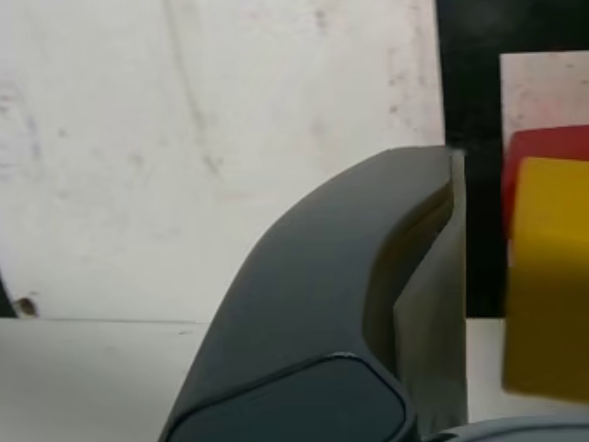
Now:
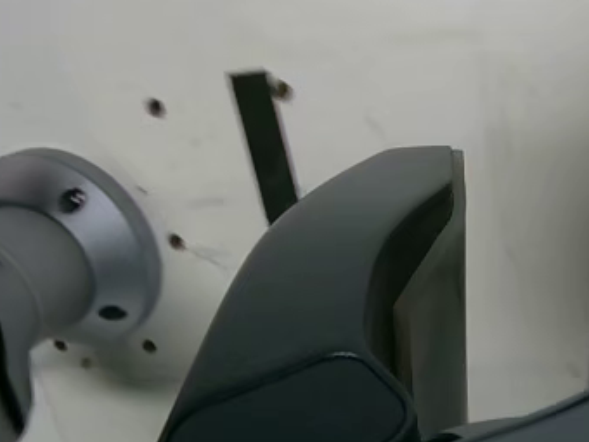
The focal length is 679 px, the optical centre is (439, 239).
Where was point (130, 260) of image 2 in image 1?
out of view
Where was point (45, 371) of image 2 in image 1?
out of view
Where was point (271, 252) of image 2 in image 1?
on the gripper
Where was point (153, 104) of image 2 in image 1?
out of view
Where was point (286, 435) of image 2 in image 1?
on the gripper
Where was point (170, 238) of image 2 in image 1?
out of view
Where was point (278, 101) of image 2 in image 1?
out of view
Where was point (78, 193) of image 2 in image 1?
out of view
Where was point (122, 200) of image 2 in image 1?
out of view
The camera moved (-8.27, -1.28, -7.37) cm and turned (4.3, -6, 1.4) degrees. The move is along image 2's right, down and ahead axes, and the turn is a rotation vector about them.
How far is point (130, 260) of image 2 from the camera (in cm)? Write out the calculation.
In image 1: out of view, so can't triangulate
Depth: about 33.7 cm
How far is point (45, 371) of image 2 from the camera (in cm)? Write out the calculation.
In image 1: out of view, so can't triangulate
Depth: about 39.4 cm
